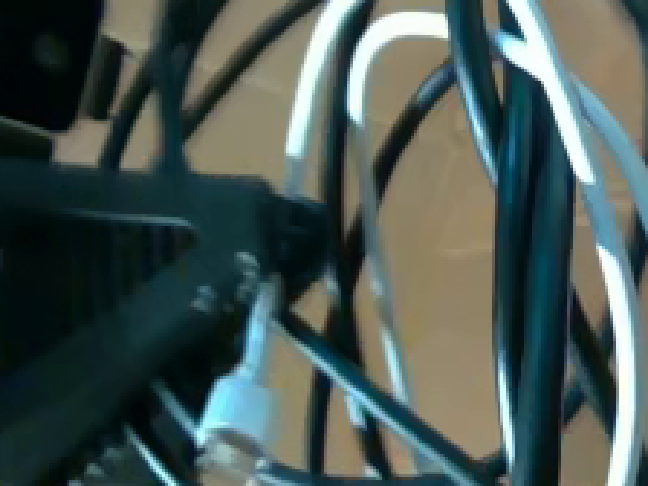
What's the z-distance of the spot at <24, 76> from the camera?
22.9 centimeters.

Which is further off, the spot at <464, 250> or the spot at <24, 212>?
The spot at <464, 250>.

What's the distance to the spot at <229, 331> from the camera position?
17.3 centimeters.

